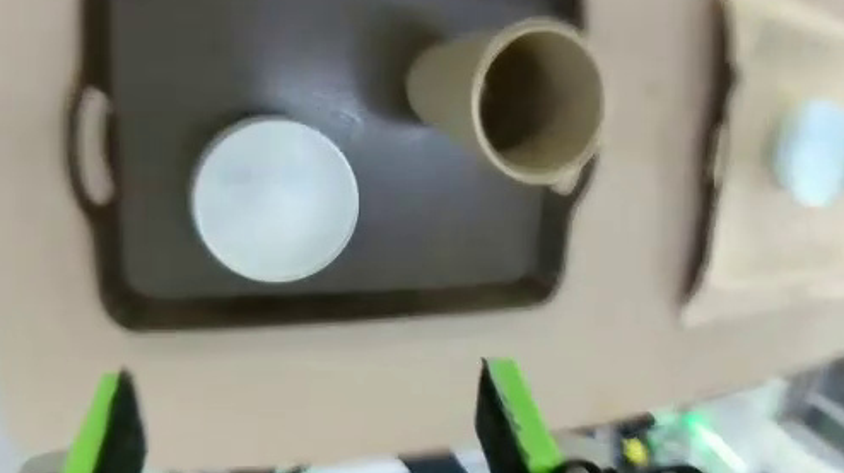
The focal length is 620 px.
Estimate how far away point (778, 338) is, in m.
0.657
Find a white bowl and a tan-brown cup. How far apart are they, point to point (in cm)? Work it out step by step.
White bowl: pixel (274, 185), depth: about 43.1 cm
Tan-brown cup: pixel (513, 91), depth: about 43.1 cm
Difference in the image plane: about 18.3 cm
Depth difference = 43.1 - 43.1 = 0.0 cm
Straight-line distance = sqrt(difference in the image plane^2 + depth difference^2) = sqrt(18.3^2 + 0.0^2) = 18.3 cm
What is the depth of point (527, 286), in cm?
53.8
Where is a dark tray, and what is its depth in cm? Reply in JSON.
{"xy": [202, 38], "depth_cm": 43.9}
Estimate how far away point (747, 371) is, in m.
0.655
